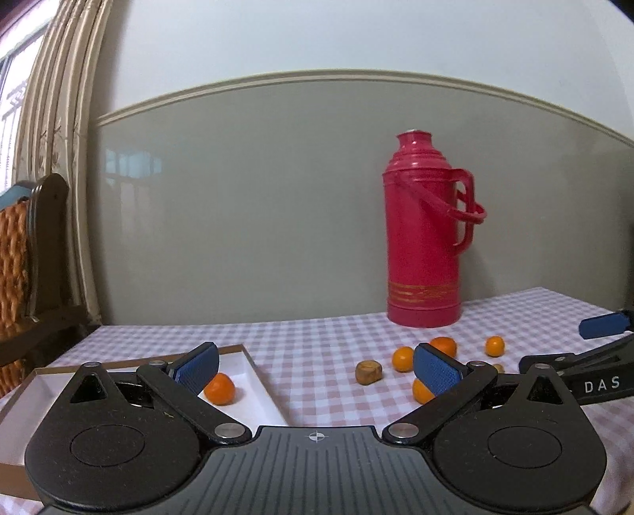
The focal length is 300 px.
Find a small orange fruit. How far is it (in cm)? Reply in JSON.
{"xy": [403, 355], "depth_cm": 36.2}
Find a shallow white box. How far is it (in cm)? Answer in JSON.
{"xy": [254, 406], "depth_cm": 30.7}
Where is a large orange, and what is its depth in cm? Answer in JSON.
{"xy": [445, 342], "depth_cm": 36.6}
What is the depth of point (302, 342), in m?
0.490
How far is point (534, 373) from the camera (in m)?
0.076
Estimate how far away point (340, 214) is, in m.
0.622
